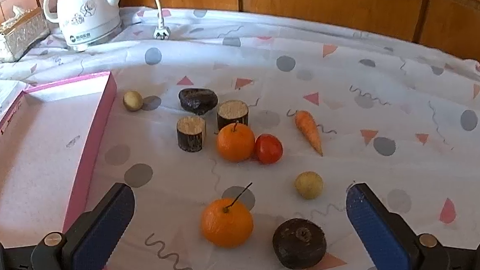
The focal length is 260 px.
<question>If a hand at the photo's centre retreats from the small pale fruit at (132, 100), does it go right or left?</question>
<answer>right</answer>
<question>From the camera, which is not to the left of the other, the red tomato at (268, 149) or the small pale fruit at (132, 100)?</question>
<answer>the red tomato</answer>
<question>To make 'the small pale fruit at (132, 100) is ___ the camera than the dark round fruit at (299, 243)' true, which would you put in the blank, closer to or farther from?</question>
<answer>farther from</answer>
